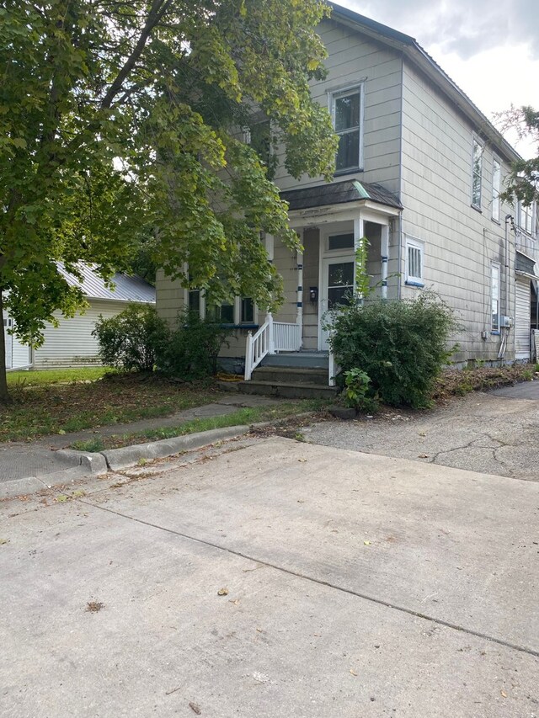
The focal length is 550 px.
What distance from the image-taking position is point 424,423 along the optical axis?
8.35m

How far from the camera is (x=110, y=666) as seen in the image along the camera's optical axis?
250 cm

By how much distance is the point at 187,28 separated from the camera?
317 inches

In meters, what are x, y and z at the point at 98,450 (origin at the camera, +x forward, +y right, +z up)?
(6.12, -1.90, -1.02)

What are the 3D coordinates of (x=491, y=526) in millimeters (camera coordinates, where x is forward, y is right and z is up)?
(4195, 1695, -1280)

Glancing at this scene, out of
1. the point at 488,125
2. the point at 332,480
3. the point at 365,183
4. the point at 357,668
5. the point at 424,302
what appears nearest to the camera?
the point at 357,668

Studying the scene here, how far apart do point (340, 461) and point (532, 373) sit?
39.1ft

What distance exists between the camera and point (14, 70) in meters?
7.14

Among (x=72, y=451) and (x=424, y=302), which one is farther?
(x=424, y=302)

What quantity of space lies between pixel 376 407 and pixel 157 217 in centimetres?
453

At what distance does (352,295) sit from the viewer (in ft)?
35.1

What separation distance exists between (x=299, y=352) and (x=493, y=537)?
327 inches

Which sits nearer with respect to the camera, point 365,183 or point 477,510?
point 477,510

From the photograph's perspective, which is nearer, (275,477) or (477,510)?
(477,510)

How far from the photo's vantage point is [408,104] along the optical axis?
11.7 meters

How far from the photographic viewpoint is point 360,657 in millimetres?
2551

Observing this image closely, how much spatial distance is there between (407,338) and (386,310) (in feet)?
2.15

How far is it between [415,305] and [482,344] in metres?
7.09

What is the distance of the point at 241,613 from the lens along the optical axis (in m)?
2.96

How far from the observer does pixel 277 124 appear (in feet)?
35.6

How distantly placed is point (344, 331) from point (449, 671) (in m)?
7.31

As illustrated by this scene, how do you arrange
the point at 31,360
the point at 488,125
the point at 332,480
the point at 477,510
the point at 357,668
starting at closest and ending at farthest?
1. the point at 357,668
2. the point at 477,510
3. the point at 332,480
4. the point at 488,125
5. the point at 31,360

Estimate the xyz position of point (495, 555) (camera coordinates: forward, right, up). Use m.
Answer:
(3.68, 1.52, -1.32)
